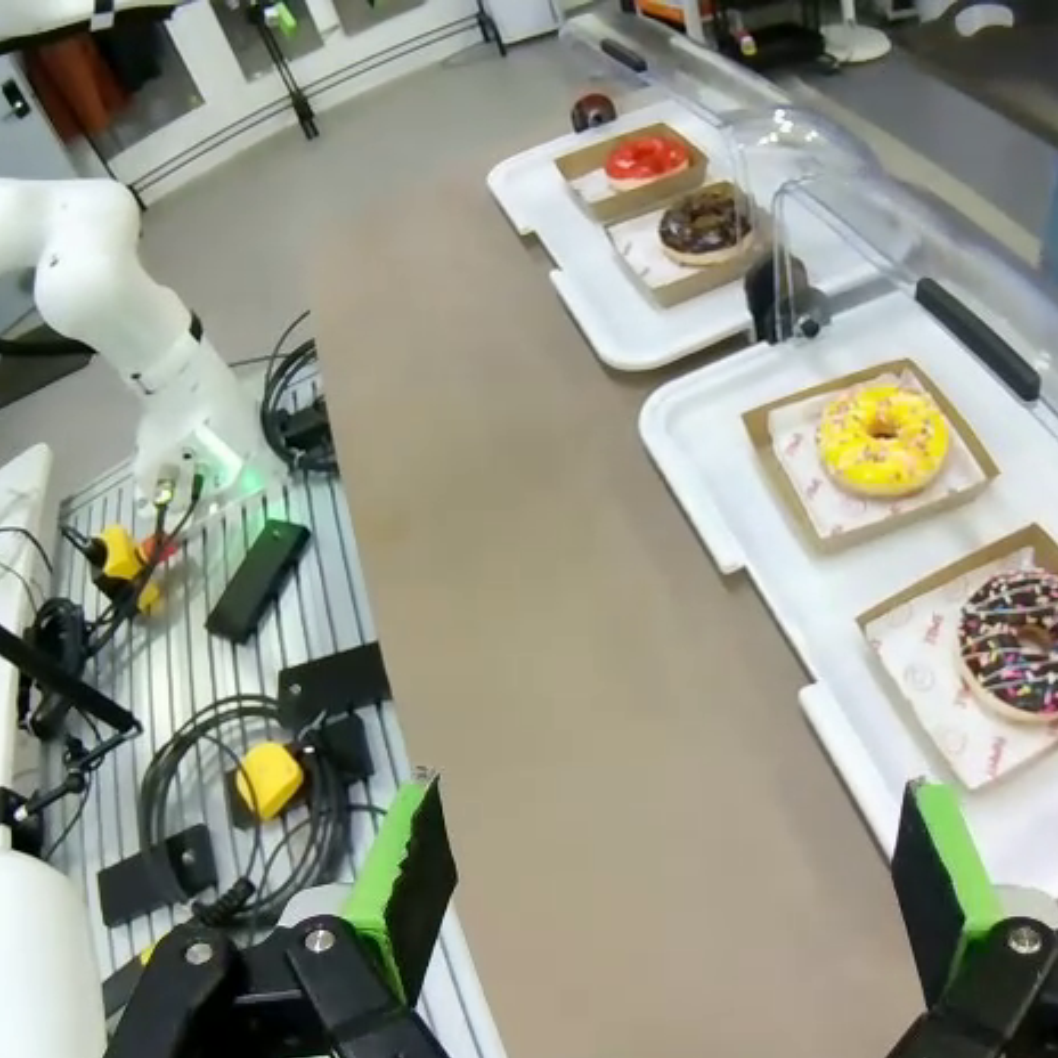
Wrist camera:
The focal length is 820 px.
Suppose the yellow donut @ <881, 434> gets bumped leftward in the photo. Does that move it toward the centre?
yes
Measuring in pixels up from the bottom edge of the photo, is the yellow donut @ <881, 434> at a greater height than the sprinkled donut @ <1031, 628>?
yes
